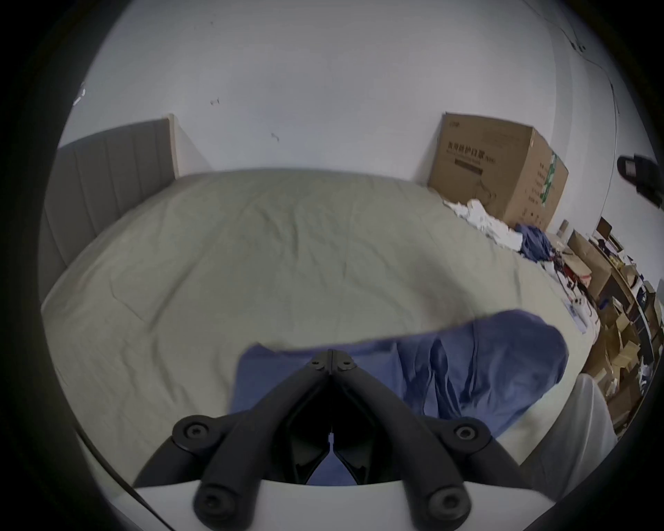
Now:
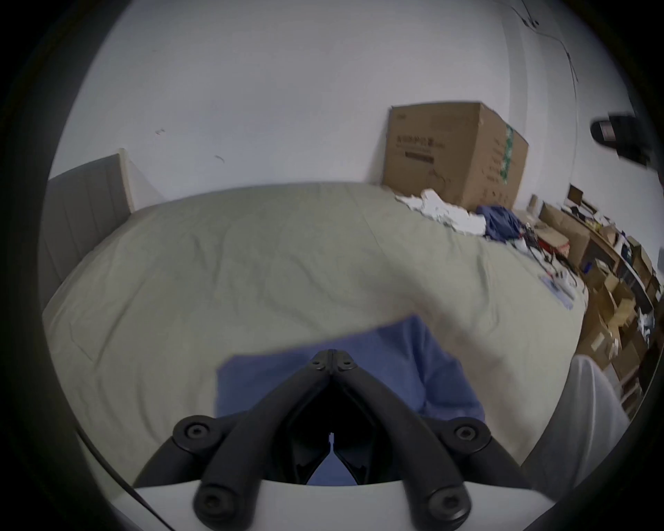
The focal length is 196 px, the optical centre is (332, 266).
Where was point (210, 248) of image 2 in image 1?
[280, 223]
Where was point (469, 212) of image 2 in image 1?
[509, 227]
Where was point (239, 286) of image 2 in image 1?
[320, 262]
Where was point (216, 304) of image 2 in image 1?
[299, 276]
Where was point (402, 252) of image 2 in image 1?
[455, 255]
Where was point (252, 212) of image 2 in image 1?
[314, 194]
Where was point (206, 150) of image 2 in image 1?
[262, 127]
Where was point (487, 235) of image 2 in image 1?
[521, 252]
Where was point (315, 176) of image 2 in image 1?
[366, 168]
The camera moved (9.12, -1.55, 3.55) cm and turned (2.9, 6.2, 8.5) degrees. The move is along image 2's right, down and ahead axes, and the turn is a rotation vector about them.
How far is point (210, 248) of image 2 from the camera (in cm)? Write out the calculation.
In image 1: (280, 223)
Lens distortion: too large to triangulate
Depth by eye ≈ 37.0 cm
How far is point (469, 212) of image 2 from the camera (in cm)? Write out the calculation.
In image 1: (509, 227)
Lens distortion: too large to triangulate
Depth by eye ≈ 64.9 cm
